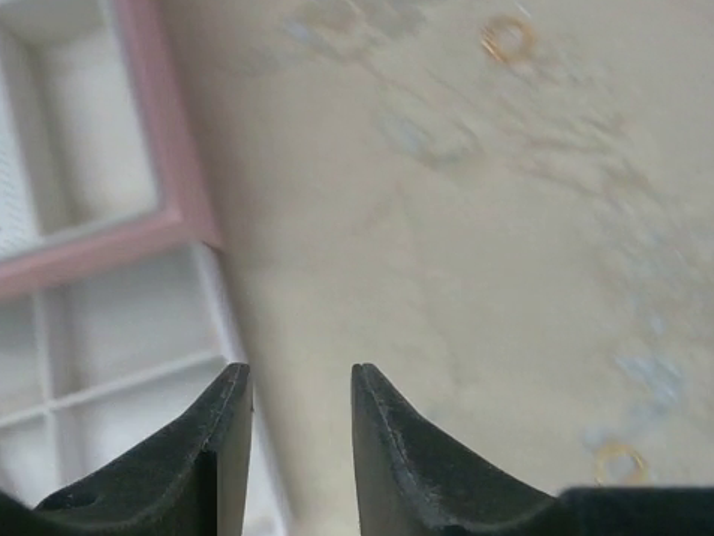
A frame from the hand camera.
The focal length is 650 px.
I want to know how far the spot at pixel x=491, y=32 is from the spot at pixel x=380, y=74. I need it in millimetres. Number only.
56

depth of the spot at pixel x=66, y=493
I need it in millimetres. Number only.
74

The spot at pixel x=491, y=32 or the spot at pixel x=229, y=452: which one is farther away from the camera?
spot at pixel x=491, y=32

